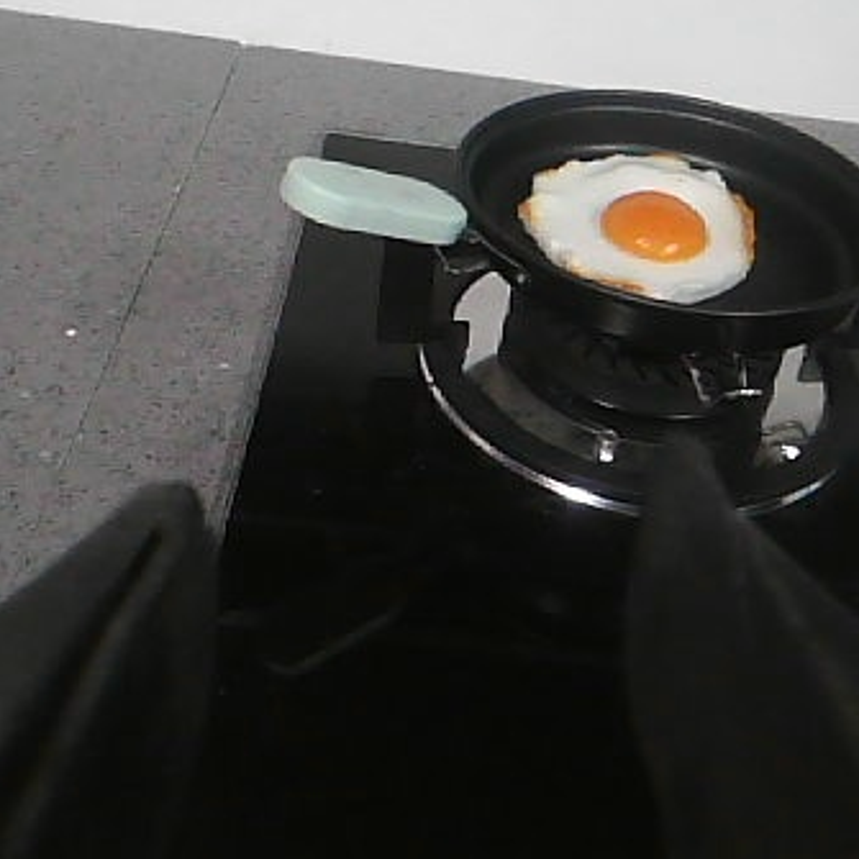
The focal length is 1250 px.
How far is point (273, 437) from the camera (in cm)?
46.1
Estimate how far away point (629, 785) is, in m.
0.360
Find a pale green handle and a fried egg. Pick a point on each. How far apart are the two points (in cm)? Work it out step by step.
Pale green handle: pixel (337, 193), depth ≈ 38.1 cm
Fried egg: pixel (644, 224), depth ≈ 46.6 cm
Gap across the image ≈ 10.7 cm
Depth gap = 46.6 - 38.1 = 8.5 cm
Straight-line distance = √(gap across the image² + depth gap²) = √(10.7² + 8.5²) = 13.7 cm
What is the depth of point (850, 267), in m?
0.466
